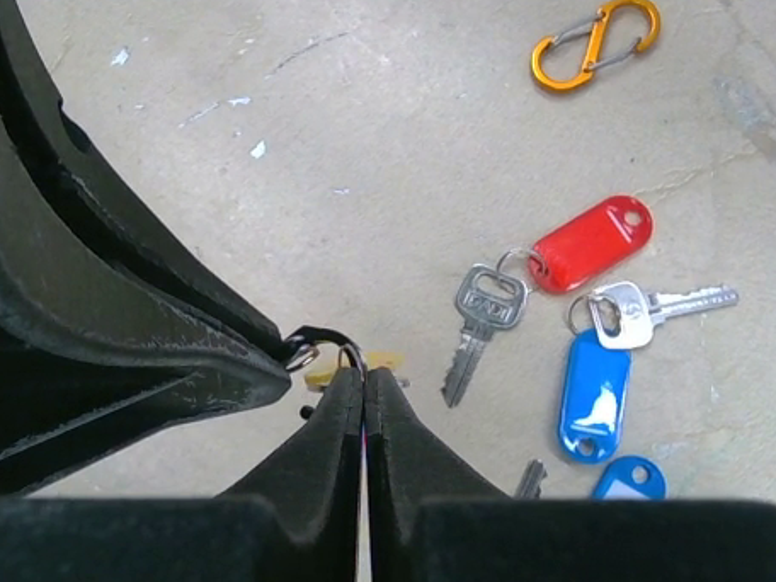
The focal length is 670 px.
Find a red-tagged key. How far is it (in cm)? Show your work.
Pixel: (579, 251)
Opposite edges: (533, 279), (647, 210)
Apparent size = √((647 − 533)² + (279 − 210)²) = 133 px
Actual size ≈ 4.9 cm
Distance = focal length × actual size ÷ apparent size = 670 × 4.9 ÷ 133 = 24.7 cm
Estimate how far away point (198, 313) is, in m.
0.122
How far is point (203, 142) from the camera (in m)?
0.265
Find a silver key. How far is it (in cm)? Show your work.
Pixel: (487, 310)
Opposite edges: (447, 406), (502, 274)
Apparent size = √((502 − 447)² + (406 − 274)²) = 143 px
Actual size ≈ 5.3 cm
Distance = focal length × actual size ÷ apparent size = 670 × 5.3 ÷ 143 = 24.8 cm
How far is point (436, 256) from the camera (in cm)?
25.2
